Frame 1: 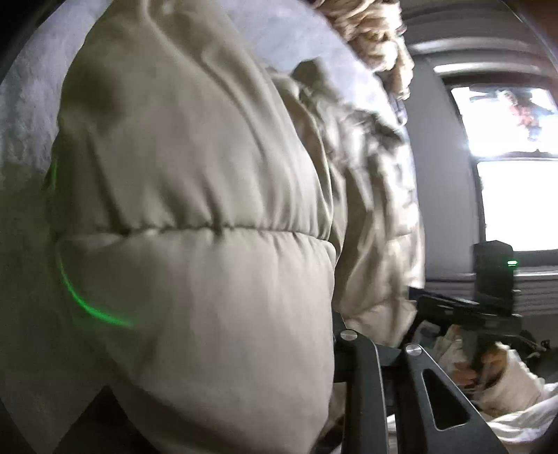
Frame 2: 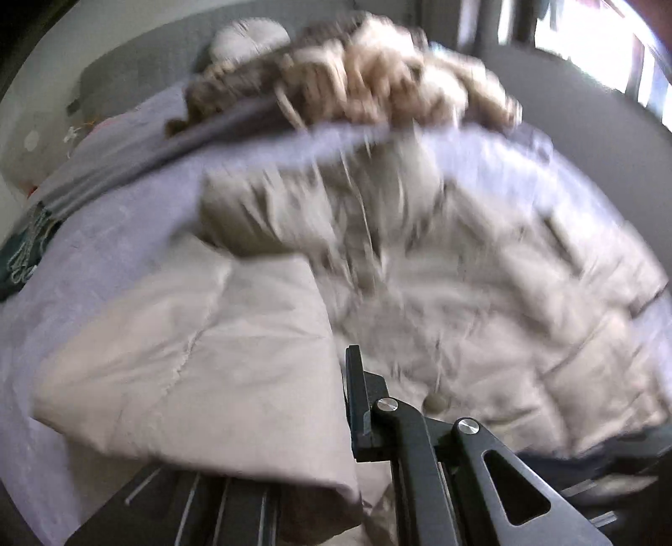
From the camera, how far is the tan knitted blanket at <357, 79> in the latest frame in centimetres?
35.5

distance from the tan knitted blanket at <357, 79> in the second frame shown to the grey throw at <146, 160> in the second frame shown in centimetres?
41.2

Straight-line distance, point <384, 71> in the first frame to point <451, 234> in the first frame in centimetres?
80.0

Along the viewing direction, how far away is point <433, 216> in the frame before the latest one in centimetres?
87.2

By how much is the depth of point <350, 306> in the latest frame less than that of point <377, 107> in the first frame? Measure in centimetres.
27.7

